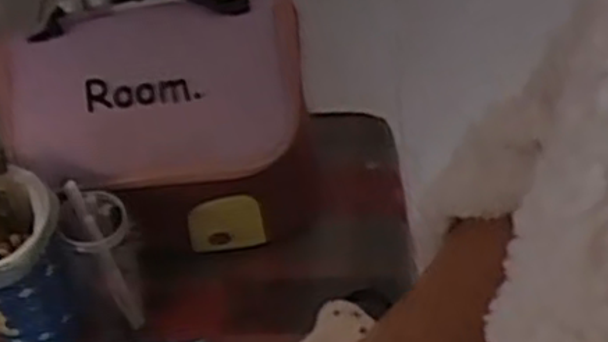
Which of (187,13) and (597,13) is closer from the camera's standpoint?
(597,13)

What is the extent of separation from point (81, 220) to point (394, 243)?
0.907 feet

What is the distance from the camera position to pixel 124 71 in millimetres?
657

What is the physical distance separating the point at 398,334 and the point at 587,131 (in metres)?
0.14

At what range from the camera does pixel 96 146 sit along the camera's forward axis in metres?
0.66

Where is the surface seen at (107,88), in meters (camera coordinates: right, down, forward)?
(-0.140, -0.059, 0.656)

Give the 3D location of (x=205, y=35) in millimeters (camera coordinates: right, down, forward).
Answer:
(-71, -97, 663)

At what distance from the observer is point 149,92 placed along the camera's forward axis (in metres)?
0.66

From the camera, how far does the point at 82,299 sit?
0.67 m

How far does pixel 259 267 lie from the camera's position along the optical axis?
761 mm

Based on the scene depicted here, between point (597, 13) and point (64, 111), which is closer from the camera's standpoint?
point (597, 13)

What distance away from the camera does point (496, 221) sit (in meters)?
0.34

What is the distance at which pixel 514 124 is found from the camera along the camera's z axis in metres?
0.36

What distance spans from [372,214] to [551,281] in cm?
58.8

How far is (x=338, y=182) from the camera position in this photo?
0.81 m

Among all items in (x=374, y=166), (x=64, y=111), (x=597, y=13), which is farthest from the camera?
(x=374, y=166)

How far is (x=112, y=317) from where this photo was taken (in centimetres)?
70.0

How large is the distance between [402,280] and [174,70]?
10.06 inches

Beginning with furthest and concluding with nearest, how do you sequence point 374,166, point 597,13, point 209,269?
point 374,166, point 209,269, point 597,13

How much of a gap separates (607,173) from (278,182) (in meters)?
0.60

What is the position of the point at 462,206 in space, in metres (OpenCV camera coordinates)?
(0.059, 0.013, 0.352)

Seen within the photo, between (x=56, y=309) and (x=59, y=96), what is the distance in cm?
15.3
